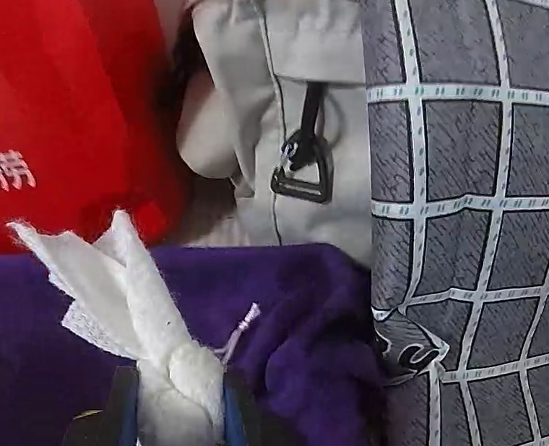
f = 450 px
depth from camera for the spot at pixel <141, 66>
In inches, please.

Roughly 9.6 in.

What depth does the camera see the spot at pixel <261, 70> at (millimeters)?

Roughly 219 mm.

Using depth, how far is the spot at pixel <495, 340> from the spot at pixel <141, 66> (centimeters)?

Roughly 24.2 cm.

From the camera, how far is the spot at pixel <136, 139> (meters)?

Roughly 0.238 m.

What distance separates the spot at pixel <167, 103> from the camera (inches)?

Roughly 11.0 in.

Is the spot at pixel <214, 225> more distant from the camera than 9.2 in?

Yes.

